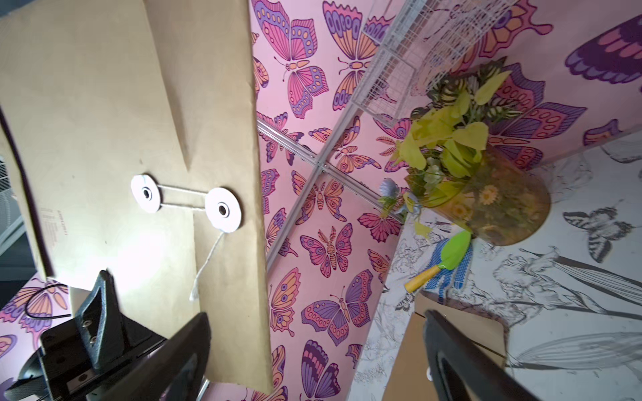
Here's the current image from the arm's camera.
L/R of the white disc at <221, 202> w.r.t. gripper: Left
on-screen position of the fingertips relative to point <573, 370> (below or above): Above
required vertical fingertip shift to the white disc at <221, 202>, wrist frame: Up: 3 cm
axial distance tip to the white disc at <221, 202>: 4 cm
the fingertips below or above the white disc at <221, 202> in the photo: Below
